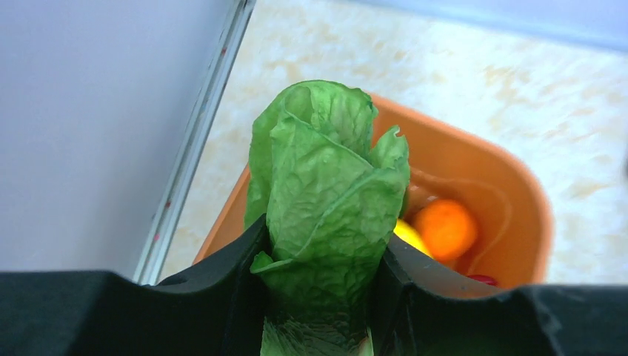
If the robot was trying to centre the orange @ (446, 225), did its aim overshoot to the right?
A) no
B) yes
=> A
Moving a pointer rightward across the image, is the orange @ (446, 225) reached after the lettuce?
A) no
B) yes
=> B
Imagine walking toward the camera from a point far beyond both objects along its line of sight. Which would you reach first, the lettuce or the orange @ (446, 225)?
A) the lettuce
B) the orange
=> B
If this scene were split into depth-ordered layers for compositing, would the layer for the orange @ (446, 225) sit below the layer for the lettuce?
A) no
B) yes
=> B
